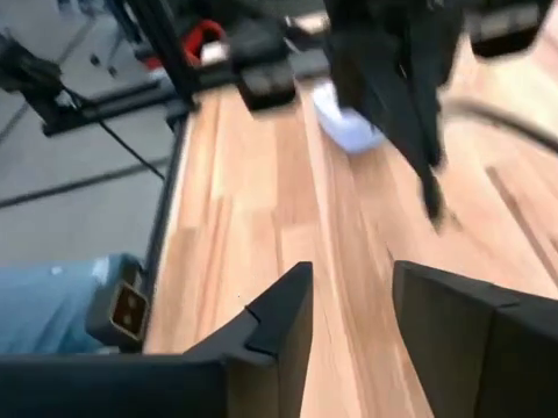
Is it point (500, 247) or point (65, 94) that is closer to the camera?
point (500, 247)

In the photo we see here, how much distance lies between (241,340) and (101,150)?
91.28 inches

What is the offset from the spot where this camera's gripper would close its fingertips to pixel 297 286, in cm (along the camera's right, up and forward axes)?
(-1.7, 0.2, -2.3)

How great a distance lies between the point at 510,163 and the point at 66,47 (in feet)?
11.887

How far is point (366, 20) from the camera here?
0.664 ft

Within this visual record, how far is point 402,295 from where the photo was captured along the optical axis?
0.310 feet

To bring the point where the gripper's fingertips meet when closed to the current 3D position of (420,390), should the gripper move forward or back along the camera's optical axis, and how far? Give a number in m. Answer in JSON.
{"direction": "forward", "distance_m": 0.154}

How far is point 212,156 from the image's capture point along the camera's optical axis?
0.535m

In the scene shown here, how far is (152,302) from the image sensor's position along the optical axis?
395 millimetres

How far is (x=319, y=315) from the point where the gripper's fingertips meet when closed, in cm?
23.2

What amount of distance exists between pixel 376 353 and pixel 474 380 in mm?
248

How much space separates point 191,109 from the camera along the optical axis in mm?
632

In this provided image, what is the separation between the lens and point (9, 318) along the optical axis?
616 millimetres

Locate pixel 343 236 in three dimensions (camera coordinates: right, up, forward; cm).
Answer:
(6.6, -2.8, 37.5)

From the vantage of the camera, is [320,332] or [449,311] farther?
[320,332]

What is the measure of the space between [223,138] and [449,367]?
1.689 feet

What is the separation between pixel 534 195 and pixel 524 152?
6.1 centimetres

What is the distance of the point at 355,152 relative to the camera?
0.451 meters

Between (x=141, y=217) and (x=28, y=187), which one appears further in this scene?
(x=28, y=187)

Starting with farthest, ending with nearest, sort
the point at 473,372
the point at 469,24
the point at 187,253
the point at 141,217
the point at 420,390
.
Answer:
the point at 141,217 > the point at 187,253 > the point at 420,390 > the point at 469,24 > the point at 473,372

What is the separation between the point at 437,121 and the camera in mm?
178

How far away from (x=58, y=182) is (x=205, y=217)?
1919 millimetres

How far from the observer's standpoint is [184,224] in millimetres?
459

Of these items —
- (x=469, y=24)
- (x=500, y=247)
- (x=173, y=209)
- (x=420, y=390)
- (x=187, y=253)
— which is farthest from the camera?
(x=173, y=209)

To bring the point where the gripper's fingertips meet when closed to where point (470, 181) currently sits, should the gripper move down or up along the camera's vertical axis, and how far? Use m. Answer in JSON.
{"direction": "up", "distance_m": 0.047}

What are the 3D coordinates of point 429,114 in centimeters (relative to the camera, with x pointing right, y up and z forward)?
(7.4, 4.7, 17.9)

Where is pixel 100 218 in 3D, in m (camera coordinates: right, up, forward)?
(-0.789, -0.044, 1.750)
